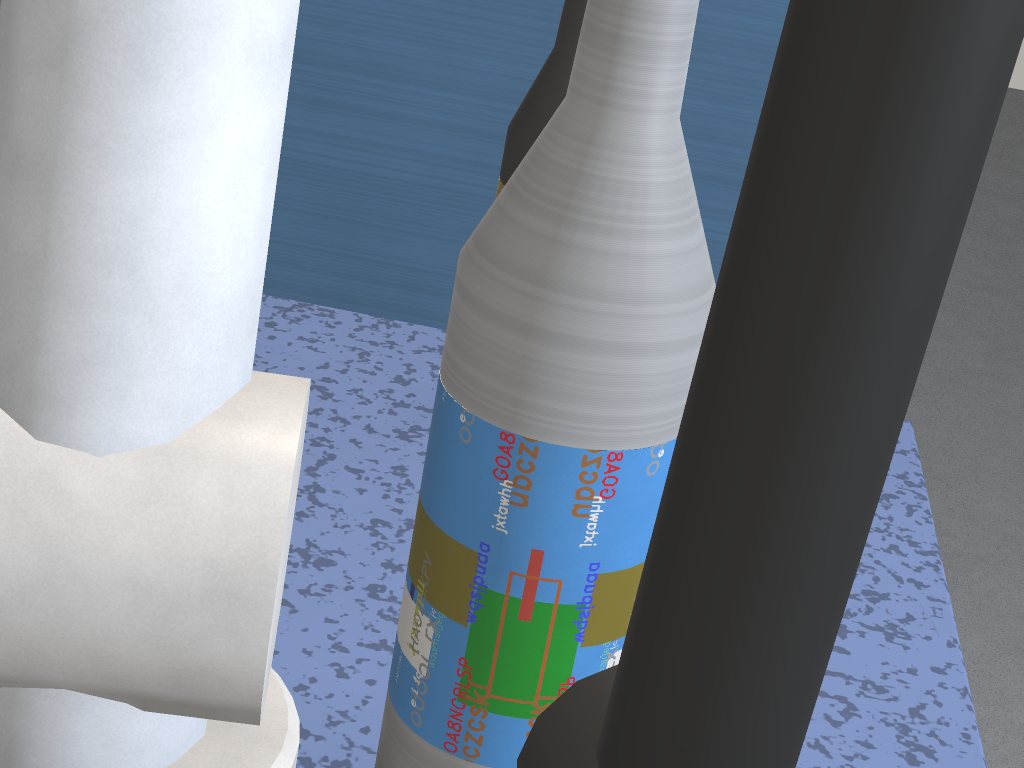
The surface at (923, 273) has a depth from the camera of 0.38 metres.
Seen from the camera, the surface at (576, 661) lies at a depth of 0.55 metres.
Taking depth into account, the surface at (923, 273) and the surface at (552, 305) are 0.14 metres apart.
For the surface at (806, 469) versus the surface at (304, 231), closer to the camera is the surface at (806, 469).
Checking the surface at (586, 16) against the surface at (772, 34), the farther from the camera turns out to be the surface at (772, 34).
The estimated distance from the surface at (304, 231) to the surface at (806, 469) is 0.84 metres.
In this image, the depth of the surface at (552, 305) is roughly 0.50 metres.
